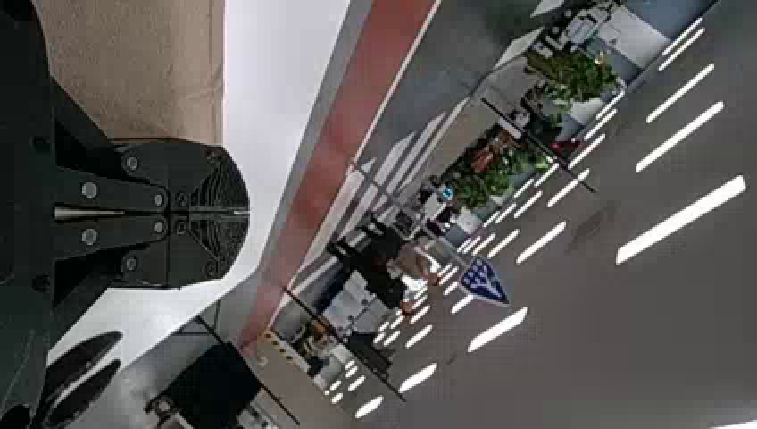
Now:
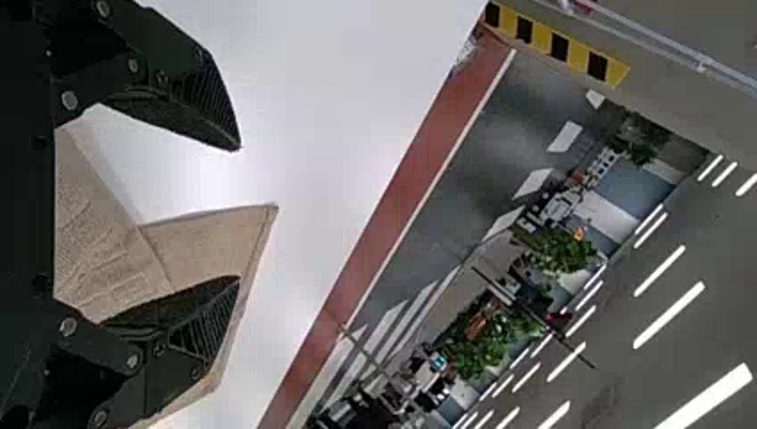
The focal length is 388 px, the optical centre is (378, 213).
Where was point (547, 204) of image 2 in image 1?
[568, 24]
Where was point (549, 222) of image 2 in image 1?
[568, 46]
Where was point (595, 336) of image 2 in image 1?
[600, 163]
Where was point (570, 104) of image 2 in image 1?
out of view
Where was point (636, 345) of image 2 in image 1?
[639, 168]
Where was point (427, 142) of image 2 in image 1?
out of view
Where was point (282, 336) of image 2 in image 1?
[279, 127]
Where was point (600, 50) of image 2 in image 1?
out of view
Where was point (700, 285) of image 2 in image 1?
[719, 104]
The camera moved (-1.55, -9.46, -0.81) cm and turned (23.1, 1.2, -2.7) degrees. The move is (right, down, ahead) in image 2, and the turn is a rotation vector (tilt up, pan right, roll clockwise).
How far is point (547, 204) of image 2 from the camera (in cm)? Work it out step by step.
In image 1: (568, 24)
Lens distortion: small
Corrected for the turn = (568, 24) rotated by (-23.1, -1.2, 2.7) degrees = (545, 202)
Parallax in x = 545 − 547 = -2 px, too small to triangulate
Depth ≈ 922.6 cm
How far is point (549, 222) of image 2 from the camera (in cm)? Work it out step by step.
In image 1: (568, 46)
Lens distortion: small
Corrected for the turn = (568, 46) rotated by (-23.1, -1.2, 2.7) degrees = (547, 220)
Parallax in x = 547 − 549 = -2 px, too small to triangulate
Depth ≈ 925.5 cm
